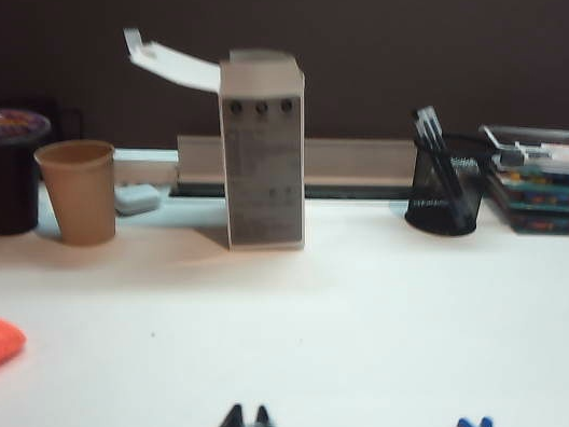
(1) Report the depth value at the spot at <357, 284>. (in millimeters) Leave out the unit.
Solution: 463
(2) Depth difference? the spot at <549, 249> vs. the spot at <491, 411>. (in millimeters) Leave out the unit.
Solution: 211
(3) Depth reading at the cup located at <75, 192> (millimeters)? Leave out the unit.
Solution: 484
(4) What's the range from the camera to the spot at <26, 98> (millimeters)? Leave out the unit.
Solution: 698
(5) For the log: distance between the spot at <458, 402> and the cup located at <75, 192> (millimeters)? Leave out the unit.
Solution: 387
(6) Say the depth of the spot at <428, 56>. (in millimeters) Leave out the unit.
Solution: 692
